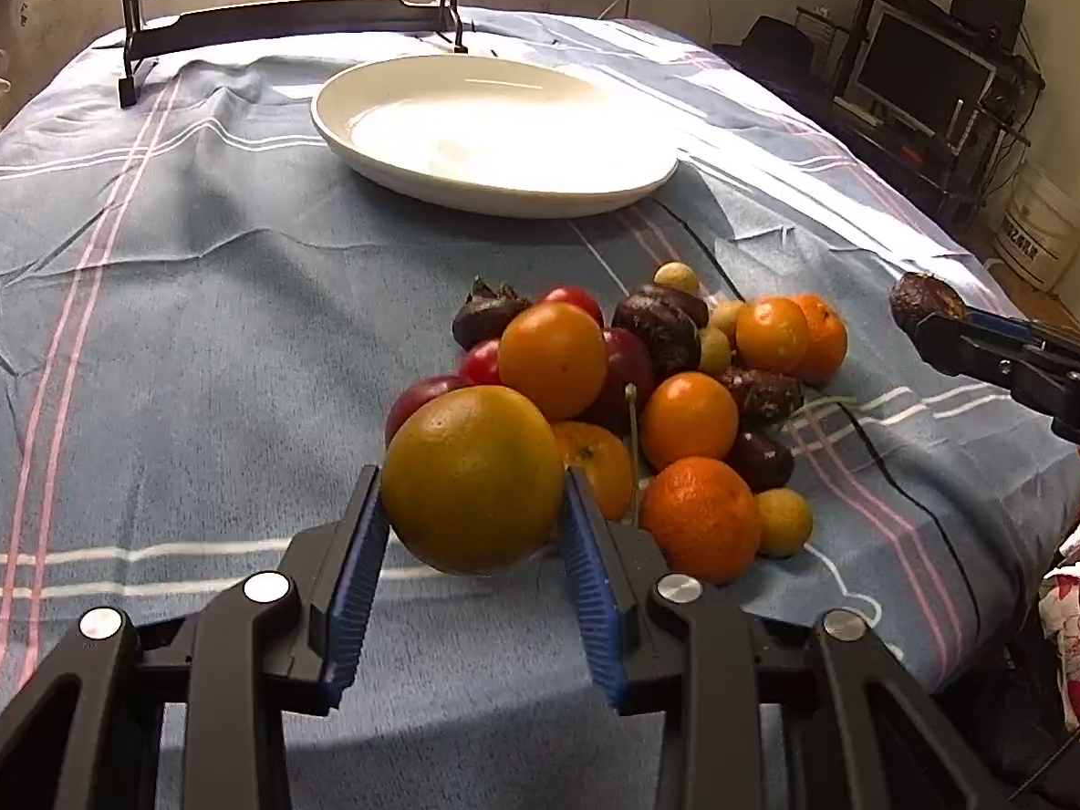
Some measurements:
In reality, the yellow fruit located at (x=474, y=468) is 1.4 inches wide.
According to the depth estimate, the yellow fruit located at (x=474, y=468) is 4.0 inches from the camera.
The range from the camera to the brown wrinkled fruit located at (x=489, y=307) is 8.9 inches.
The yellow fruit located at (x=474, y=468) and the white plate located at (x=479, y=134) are 13.6 inches apart.
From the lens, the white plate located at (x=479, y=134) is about 15.7 inches away.
